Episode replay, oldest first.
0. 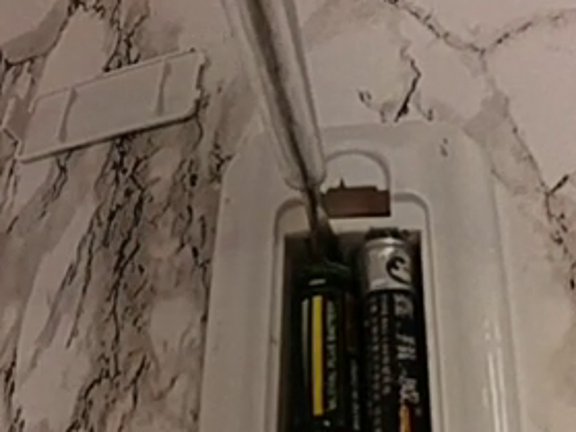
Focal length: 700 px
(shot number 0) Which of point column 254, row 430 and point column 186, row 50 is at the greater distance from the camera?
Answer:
point column 186, row 50
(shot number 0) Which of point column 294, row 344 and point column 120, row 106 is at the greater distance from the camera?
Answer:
point column 120, row 106
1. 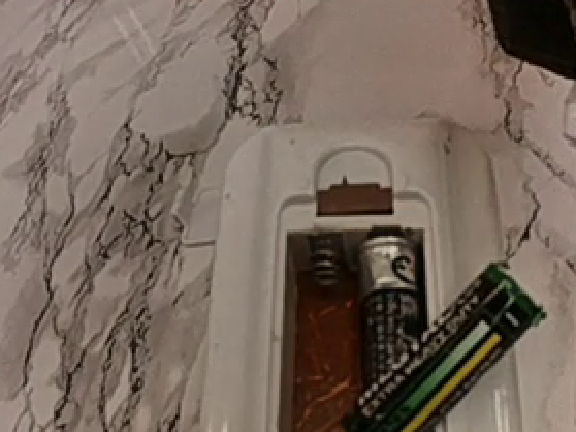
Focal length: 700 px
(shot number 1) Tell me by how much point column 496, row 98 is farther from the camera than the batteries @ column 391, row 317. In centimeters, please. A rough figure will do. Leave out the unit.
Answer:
11
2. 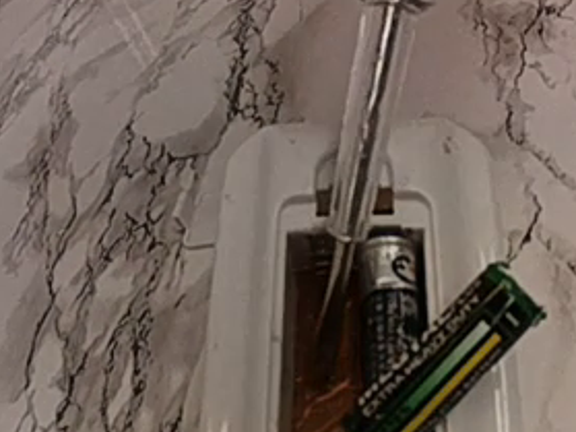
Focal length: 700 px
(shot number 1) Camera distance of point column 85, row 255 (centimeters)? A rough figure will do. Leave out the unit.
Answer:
24
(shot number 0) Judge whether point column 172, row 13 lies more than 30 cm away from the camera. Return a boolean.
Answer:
False
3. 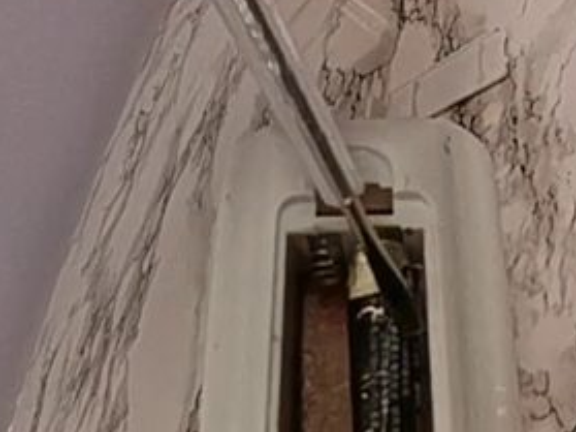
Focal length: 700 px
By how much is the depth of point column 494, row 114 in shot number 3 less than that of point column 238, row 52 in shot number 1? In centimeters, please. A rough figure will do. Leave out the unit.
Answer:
8
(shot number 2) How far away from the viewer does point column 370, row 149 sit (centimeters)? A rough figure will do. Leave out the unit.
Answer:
10
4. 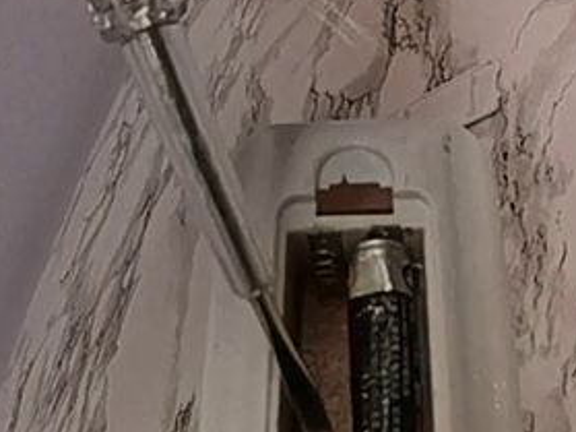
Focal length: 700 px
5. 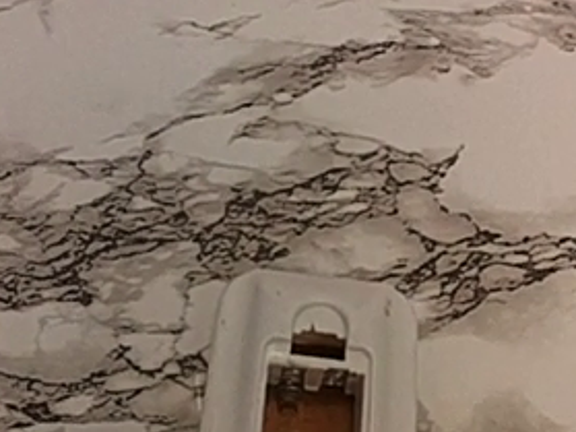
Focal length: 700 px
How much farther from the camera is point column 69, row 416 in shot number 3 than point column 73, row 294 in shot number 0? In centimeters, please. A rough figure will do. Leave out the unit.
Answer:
25
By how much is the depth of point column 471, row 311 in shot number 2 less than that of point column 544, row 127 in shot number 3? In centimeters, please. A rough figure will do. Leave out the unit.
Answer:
10
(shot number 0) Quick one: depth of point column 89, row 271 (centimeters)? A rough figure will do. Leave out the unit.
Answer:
16
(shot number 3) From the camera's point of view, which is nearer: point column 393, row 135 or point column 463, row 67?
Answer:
point column 393, row 135
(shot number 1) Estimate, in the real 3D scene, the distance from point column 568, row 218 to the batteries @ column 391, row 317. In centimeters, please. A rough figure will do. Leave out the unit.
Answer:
9
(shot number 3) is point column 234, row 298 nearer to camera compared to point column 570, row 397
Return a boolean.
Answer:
True
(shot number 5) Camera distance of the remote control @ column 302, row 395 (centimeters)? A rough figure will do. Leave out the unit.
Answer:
15
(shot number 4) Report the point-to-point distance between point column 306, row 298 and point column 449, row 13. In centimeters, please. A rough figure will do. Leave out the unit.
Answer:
19
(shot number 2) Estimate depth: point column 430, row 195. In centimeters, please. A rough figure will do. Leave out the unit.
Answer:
11
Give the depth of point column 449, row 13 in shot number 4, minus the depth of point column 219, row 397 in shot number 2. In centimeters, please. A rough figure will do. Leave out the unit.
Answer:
16
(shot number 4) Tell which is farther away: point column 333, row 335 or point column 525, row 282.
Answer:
point column 525, row 282
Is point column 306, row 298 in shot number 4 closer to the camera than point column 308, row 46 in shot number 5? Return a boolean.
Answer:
True
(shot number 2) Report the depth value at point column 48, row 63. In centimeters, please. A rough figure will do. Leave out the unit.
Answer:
37
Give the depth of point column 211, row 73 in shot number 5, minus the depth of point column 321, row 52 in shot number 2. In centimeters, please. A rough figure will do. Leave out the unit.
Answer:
-4
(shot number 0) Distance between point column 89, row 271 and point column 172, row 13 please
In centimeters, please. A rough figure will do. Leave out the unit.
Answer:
8
